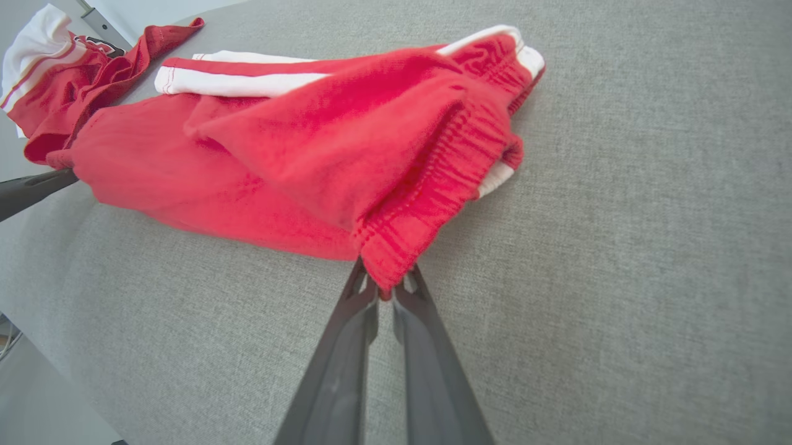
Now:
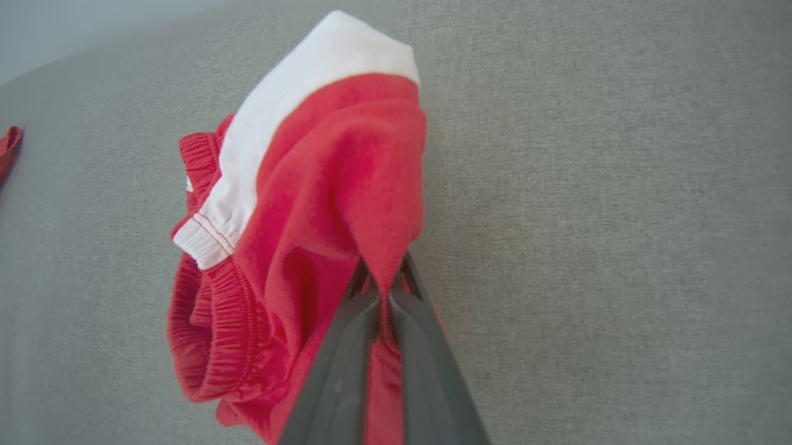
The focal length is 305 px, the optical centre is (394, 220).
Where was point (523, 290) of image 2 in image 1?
[728, 101]
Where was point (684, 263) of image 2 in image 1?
out of view
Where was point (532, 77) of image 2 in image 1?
out of view
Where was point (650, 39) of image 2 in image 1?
out of view
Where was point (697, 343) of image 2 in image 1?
out of view
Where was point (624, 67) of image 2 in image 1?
out of view
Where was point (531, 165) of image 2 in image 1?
[722, 22]
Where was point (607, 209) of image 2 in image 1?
out of view
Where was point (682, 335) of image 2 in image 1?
out of view
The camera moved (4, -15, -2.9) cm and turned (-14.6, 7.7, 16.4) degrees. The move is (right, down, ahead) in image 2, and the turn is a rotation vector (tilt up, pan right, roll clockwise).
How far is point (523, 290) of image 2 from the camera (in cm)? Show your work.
In image 1: (728, 101)
Lens distortion: too large to triangulate
Estimated depth ≈ 14.5 cm
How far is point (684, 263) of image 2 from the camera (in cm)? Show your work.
In image 1: out of view, so can't triangulate
Estimated depth ≈ 13.2 cm
